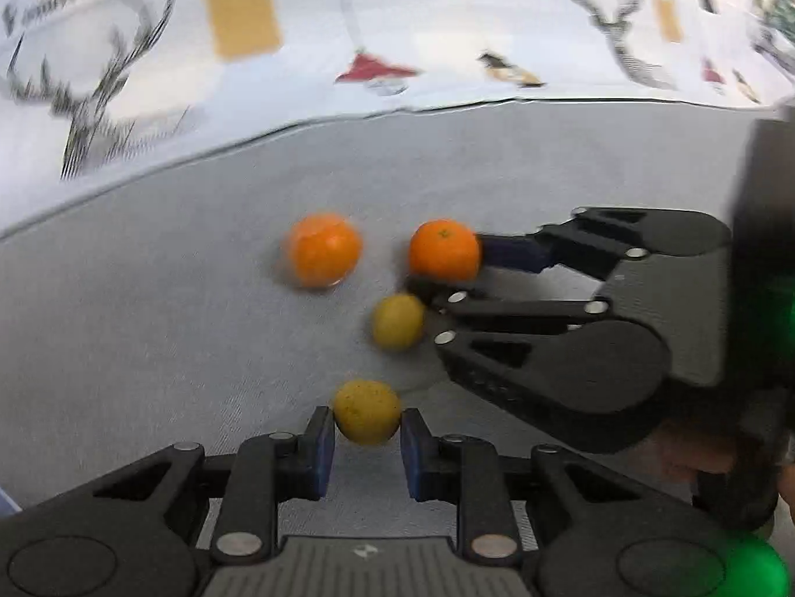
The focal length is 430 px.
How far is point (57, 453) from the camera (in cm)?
15.8
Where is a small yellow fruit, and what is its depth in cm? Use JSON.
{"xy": [367, 408], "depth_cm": 14.4}
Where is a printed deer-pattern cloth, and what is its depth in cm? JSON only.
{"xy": [66, 82], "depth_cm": 27.5}
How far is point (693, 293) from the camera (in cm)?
11.9
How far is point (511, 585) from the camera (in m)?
0.050
